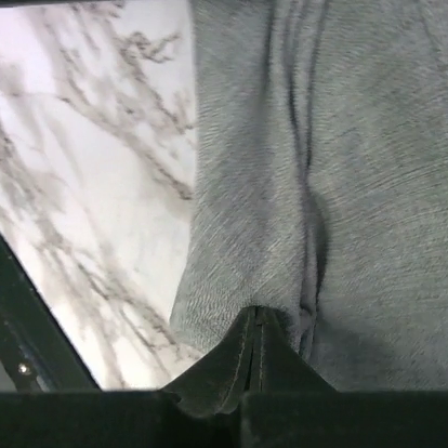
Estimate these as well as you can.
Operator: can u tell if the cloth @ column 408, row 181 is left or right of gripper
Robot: Right.
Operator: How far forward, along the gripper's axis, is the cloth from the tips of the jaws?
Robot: 13 mm.
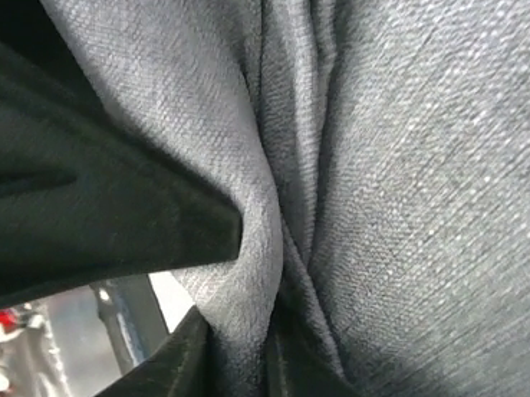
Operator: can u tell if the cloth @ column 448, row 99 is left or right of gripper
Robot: Right.
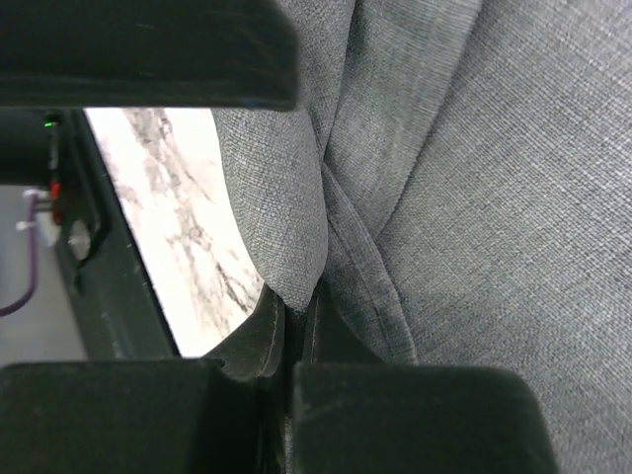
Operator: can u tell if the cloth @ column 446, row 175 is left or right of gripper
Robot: Right.
